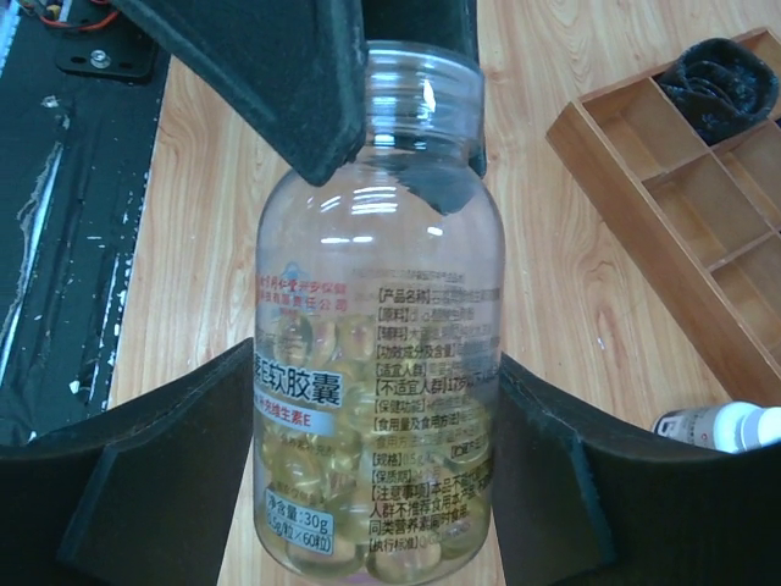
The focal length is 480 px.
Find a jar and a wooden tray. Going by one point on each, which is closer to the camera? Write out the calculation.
Jar: at (381, 261), depth ≈ 8.6 cm
Wooden tray: at (692, 208), depth ≈ 42.5 cm
Comparison: 8.6 < 42.5
Closer to the camera: jar
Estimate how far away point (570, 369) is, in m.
0.36
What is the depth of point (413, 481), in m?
0.09
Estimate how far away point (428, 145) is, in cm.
8.2
